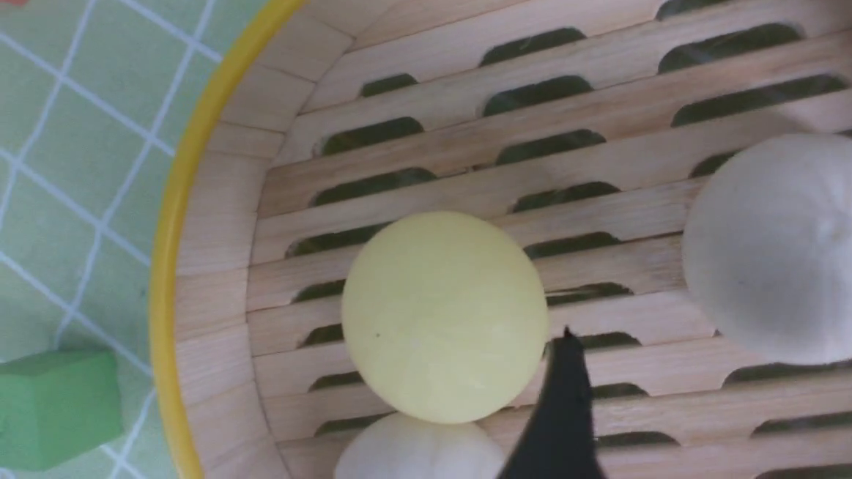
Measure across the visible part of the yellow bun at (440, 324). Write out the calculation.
True size ~ 5.2 cm
Opposite edges: (407, 413), (481, 220)
Size in pixels = sqrt((481 - 407)**2 + (413 - 220)**2) = 207 px
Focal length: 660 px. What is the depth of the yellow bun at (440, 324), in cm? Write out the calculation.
Depth = focal length * true size / size in pixels = 660 * 5.2 / 207 = 16.6 cm
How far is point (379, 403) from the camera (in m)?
0.202
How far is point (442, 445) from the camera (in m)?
0.170
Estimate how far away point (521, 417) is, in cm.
19.1
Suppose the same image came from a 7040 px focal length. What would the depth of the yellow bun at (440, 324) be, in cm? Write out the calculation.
Depth = focal length * true size / size in pixels = 7040 * 5.2 / 207 = 176.9 cm
